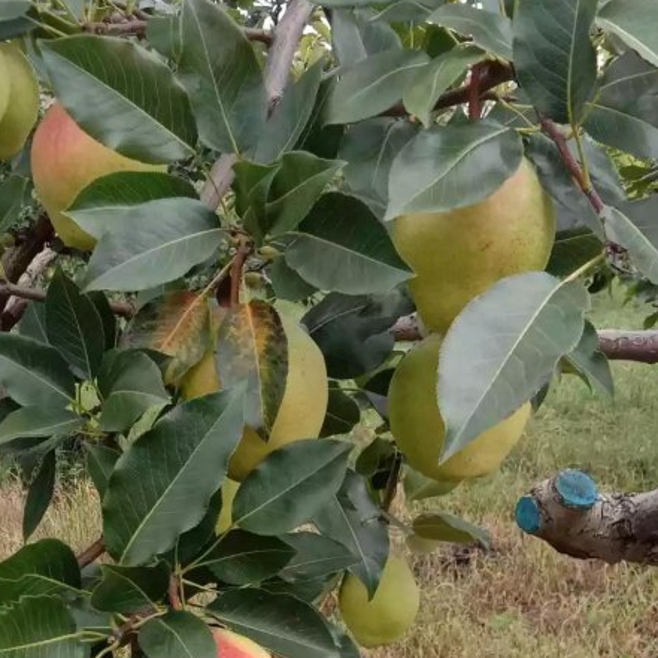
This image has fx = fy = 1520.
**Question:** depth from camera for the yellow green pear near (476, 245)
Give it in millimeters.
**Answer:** It's 736 millimeters away.

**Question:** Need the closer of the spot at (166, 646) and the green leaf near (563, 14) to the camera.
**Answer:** The green leaf near (563, 14), it seems.

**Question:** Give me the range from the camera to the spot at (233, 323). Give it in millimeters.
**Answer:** The depth is 791 millimeters.

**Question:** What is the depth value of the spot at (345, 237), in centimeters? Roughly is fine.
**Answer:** It's about 76 centimeters away.

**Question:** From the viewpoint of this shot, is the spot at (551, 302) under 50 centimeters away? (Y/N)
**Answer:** N

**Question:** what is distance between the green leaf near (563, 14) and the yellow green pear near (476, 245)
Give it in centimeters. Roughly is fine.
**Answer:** My estimate is 11 centimeters.

